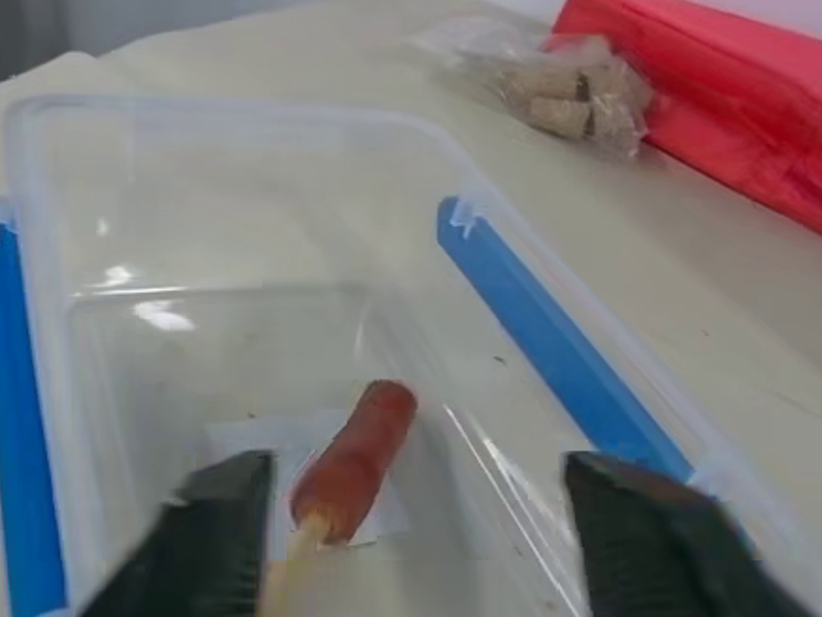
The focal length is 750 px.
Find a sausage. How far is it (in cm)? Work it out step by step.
Location: (355, 451)
Endpoints: (330, 443), (383, 479)
Span in pixels = √((383 - 330)² + (479 - 443)²) = 64 px
Physical span ≈ 1.8 cm
Depth = focal length × physical span / span in pixels = 750 × 1.8 / 64 = 21.1 cm
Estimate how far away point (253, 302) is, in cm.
27.5
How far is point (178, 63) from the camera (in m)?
0.430
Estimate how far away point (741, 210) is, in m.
0.448
